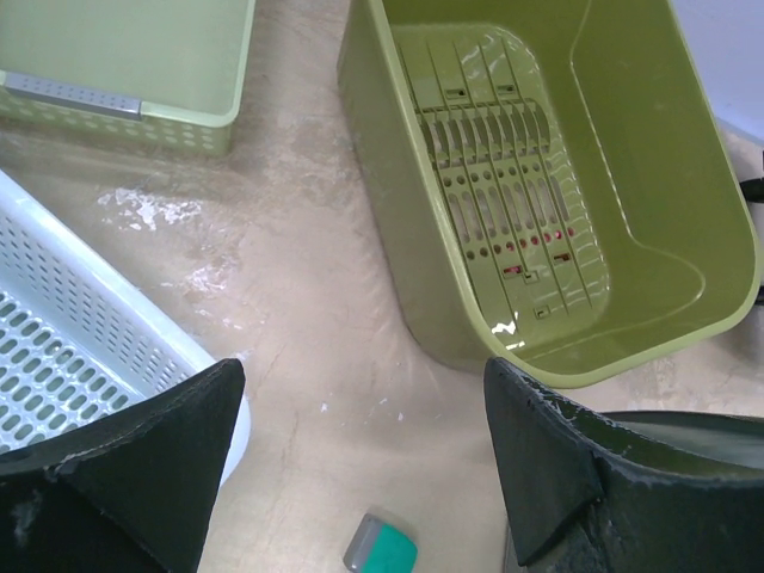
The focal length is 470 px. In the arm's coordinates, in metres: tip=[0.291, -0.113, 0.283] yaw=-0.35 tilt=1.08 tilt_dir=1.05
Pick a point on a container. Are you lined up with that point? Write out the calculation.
Container: pixel (564, 220)
Where the gripper would land if it went straight down: (275, 386)
Gap right in the picture: about 0.289 m
Gap up in the picture: about 0.175 m
Picture right, in the arm's axes = (cos(yaw), sin(yaw)) = (cos(-0.35), sin(-0.35)) = (0.939, -0.343)
Picture up, in the arm's axes = (-sin(yaw), cos(yaw)) = (0.343, 0.939)
Move = gap right * picture right + gap up * picture up = 0.289 * (0.939, -0.343) + 0.175 * (0.343, 0.939) = (0.331, 0.065) m
Goal = tip + move = (0.291, -0.113) + (0.331, 0.065) = (0.622, -0.048) m
Length of the move = sqrt(0.331^2 + 0.065^2) = 0.337 m
Lined up (within 0.02 m)? 0.337 >= 0.02, so no
